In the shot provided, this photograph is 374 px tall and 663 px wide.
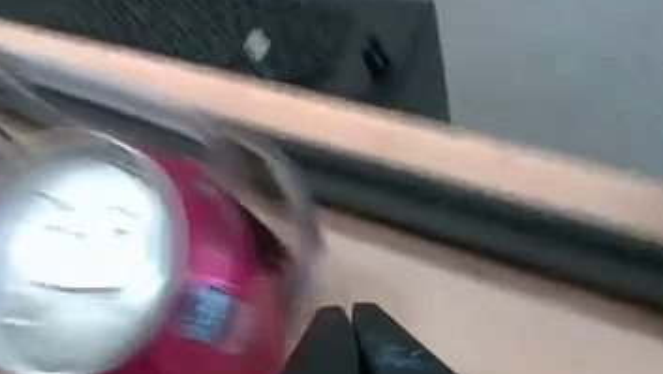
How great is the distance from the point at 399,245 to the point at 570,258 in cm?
6.0

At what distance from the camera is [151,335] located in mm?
136

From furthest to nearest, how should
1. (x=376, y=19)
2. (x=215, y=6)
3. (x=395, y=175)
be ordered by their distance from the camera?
(x=215, y=6)
(x=376, y=19)
(x=395, y=175)

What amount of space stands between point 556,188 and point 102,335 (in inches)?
6.13

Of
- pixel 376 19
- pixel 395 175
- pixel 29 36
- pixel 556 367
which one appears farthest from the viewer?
pixel 376 19

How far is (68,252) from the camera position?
0.463ft

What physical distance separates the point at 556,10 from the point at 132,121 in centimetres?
108.6

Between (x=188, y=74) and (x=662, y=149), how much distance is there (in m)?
0.969

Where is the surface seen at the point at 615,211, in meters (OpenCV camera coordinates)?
(0.092, 0.008, 0.208)

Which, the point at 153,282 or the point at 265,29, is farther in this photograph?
the point at 265,29

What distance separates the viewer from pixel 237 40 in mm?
628

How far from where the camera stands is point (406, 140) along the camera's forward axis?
0.237m

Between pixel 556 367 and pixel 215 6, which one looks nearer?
pixel 556 367

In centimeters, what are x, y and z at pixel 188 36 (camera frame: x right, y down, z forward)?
(-15.2, -15.8, 64.7)

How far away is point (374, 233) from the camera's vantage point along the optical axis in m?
0.240

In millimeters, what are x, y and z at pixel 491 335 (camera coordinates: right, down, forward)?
(55, 52, 216)

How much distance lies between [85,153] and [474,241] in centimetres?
13.4

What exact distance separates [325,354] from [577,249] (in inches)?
5.86

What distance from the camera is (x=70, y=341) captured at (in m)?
0.134

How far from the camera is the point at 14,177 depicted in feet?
0.490

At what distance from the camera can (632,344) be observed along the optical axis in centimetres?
20.5

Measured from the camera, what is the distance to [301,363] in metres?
0.080
